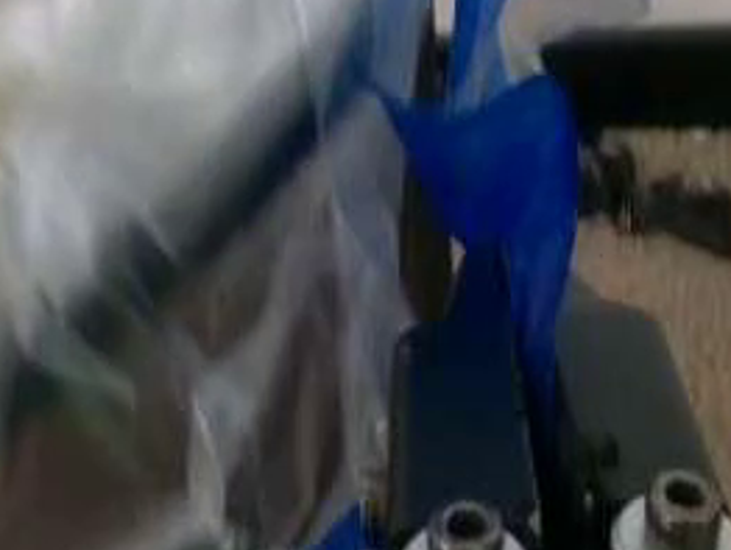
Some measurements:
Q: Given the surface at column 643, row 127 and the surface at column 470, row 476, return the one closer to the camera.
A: The surface at column 470, row 476
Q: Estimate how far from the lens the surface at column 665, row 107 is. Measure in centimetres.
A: 51.5cm
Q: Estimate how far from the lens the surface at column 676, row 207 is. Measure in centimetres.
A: 48.7cm
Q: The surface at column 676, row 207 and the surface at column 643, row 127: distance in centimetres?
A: 5.2cm
